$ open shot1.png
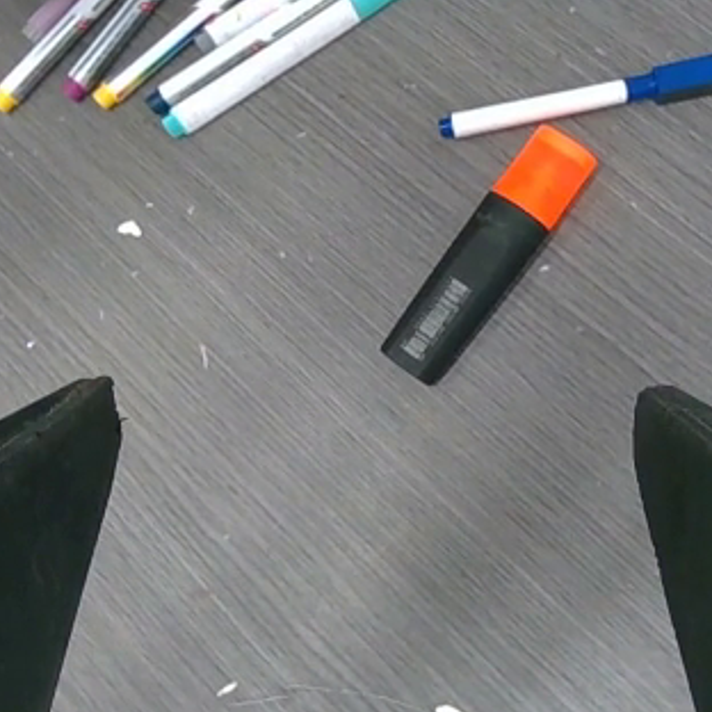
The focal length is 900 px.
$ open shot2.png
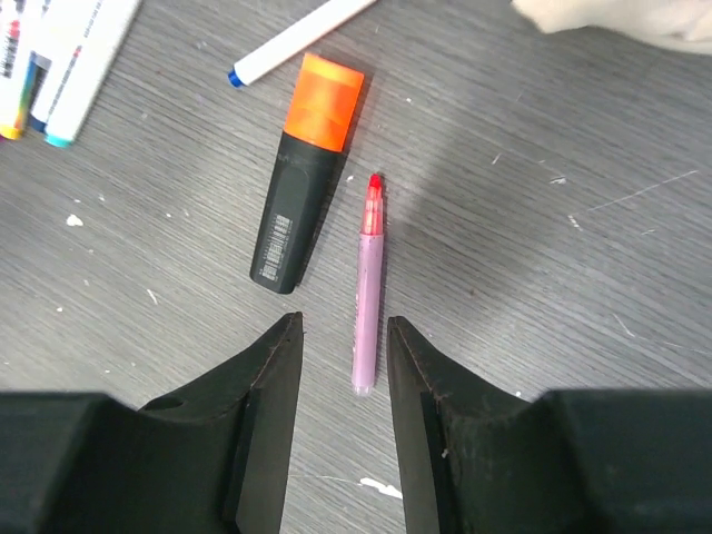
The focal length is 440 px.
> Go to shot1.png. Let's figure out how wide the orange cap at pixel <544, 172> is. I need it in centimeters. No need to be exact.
3 centimeters
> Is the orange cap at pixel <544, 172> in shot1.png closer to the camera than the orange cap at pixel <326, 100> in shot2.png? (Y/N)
N
